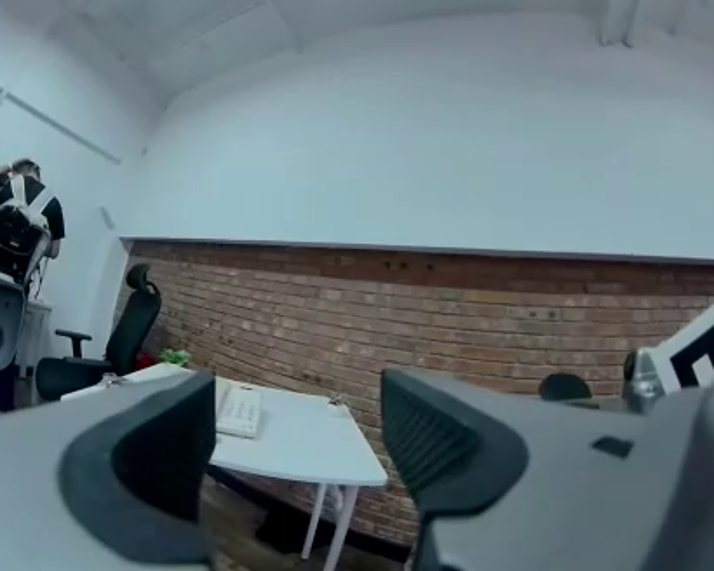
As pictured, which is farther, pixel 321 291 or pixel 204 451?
pixel 321 291

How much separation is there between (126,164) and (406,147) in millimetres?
2518

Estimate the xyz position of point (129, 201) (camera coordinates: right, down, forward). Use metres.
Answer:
(-2.057, -0.732, 1.754)

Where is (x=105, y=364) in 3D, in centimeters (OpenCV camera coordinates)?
(-122.1, 45.7, 94.3)

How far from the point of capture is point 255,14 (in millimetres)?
1231

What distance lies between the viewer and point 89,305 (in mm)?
1565

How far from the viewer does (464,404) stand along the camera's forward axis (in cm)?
7.1

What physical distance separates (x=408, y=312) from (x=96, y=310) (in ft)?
8.06

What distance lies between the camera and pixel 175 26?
1.20 metres

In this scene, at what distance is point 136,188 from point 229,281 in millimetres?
1521

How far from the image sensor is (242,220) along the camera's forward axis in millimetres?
1326

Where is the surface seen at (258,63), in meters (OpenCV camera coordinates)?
(-0.756, -1.872, 1.632)

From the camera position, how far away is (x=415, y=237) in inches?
42.45

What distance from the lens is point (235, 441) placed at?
542mm

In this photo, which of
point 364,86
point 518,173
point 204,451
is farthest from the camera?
point 364,86

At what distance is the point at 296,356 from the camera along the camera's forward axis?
49.23 inches

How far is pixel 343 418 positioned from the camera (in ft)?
2.84

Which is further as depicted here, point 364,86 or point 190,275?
point 190,275

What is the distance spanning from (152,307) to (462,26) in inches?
100.26

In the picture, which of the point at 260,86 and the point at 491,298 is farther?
the point at 260,86

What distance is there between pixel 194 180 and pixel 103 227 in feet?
3.67

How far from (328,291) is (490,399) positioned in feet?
3.99

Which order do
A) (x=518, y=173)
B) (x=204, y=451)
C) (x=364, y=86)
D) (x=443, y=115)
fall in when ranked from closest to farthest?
(x=204, y=451) → (x=518, y=173) → (x=443, y=115) → (x=364, y=86)
